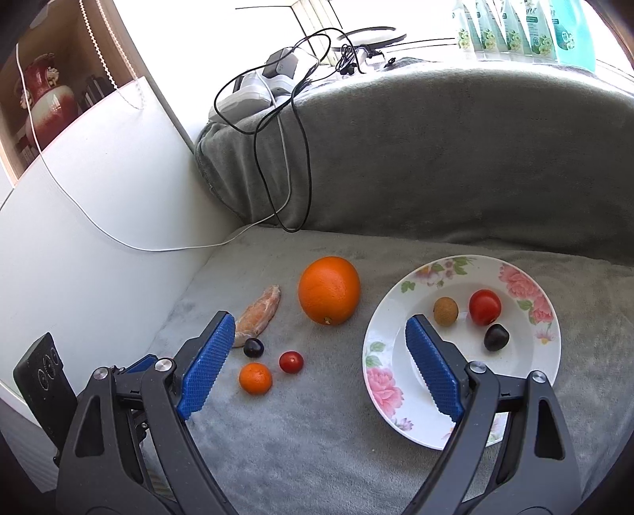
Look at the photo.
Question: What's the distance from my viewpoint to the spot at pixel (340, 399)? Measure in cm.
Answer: 19.6 cm from the camera.

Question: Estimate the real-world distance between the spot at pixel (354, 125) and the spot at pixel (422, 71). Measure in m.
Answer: They're about 0.095 m apart.

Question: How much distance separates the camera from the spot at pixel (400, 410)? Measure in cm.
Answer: 15.0 cm from the camera.

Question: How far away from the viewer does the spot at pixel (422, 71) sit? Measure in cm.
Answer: About 16.6 cm.

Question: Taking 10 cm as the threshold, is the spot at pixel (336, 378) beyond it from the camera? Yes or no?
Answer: yes

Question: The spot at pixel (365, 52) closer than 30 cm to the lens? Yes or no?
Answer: no

